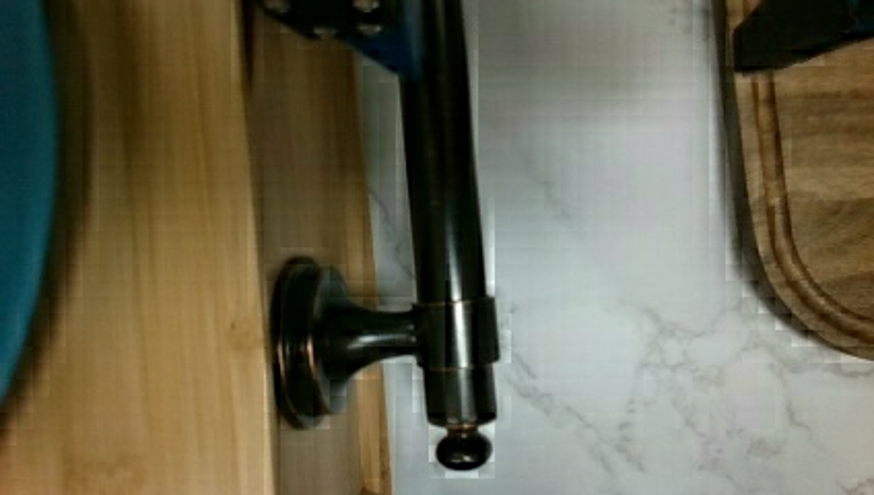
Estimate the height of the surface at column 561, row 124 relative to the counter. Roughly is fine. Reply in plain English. It's 0 cm up.
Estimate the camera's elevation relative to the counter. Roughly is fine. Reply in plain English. The camera is at 27 cm.
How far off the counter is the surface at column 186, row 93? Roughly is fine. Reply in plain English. Its height is 13 cm.
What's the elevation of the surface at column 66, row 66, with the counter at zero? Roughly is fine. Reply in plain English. It's 13 cm up.
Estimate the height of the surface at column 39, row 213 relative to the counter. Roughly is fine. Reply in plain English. It's 15 cm up.
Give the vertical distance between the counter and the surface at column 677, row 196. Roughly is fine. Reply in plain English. Its height is 0 cm.
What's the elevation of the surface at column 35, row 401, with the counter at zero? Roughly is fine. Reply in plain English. It's 13 cm up.
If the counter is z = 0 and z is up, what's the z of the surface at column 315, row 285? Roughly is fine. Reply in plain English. It's 10 cm up.
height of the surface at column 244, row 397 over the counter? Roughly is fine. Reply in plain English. It's 13 cm up.
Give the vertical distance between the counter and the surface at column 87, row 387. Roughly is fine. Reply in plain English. Its height is 13 cm.
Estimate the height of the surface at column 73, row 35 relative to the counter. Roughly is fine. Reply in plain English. It's 13 cm up.
